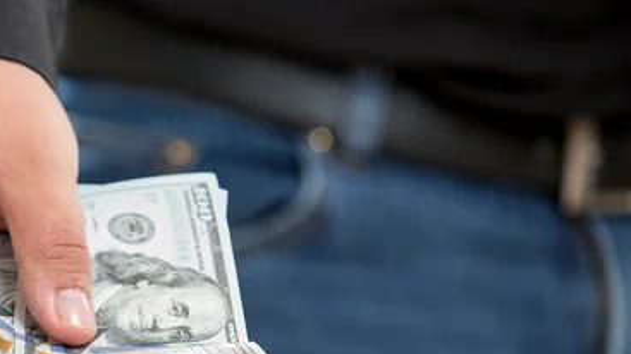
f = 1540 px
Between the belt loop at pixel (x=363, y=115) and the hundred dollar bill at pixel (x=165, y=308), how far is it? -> about 264 millimeters
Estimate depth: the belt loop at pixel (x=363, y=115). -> about 728 millimeters
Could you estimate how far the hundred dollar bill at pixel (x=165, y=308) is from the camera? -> about 502 millimeters
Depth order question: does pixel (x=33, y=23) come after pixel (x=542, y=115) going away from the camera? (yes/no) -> no
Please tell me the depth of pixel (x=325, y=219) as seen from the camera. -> about 719 millimeters
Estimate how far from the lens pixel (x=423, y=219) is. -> about 735 millimeters
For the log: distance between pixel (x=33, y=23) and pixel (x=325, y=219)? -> about 265 millimeters
